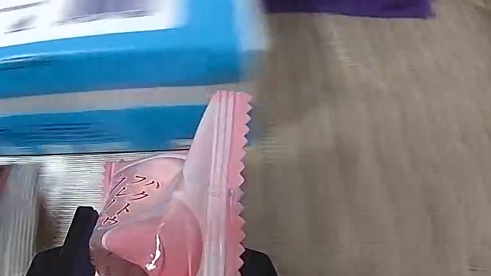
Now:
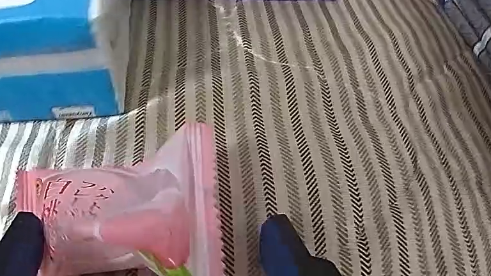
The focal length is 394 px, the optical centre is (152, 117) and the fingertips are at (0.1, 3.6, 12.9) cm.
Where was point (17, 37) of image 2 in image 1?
[152, 66]
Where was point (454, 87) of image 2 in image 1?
out of view
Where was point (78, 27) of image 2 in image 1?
[233, 59]
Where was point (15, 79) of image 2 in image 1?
[139, 110]
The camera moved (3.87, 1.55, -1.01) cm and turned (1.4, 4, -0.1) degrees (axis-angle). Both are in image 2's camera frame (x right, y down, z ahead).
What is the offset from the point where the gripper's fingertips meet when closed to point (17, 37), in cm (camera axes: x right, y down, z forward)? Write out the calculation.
In image 1: (152, 66)
Lens distortion: small
Without the rotation = (152, 66) rotated by (-1.4, -4, 0.1) degrees = (125, 76)
Disparity in x = 125 - 17 = 108 px
Pixels from centre = 125 - 152 = -27 px
Depth = (focal length · move right - pixels from centre · move ahead) / disparity = (394 · 3.87 - (-27) · (-1.01)) / 108 = (1524.78 - 27.27) / 108 = 1497.51 / 108 = 13.9 cm
Right of the camera ≈ -5.0 cm
Down from the camera ≈ -3.0 cm
From the fingertips = (right, down, depth) - fingertips = (-5.0, -3.0, 13.9) - (0.1, 3.6, 12.9) = (-5.1, -6.6, 1.0) cm
Is that point where the fingertips would close? no
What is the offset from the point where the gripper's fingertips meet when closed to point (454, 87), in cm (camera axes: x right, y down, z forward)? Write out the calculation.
In image 1: out of view, so can't triangulate
Estimated depth ≈ 15.1 cm
Right of the camera ≈ 14.8 cm
Down from the camera ≈ -1.4 cm
From the fingertips = (right, down, depth) - fingertips = (14.8, -1.4, 15.1) - (0.1, 3.6, 12.9) = (14.7, -5.0, 2.2) cm
Is that point where the fingertips would close? no
